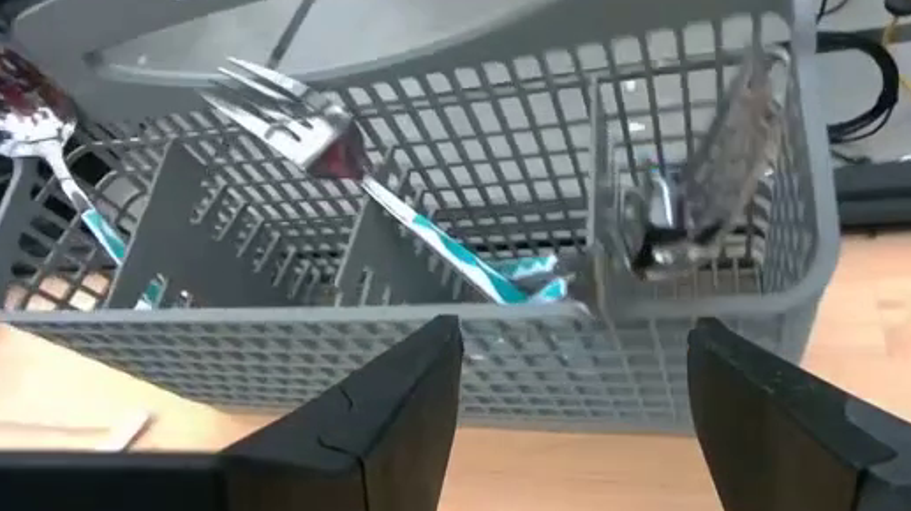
the knife @ x=740, y=141 L-R distance from jaws: 54 millimetres right
hand lateral shift for the spoon @ x=18, y=104: 213 millimetres left
TCP to the spoon @ x=18, y=104 along tool axis: 136 millimetres
forward gap from the fingertips along the gripper's pointing direction to the knife @ x=740, y=141: 73 millimetres
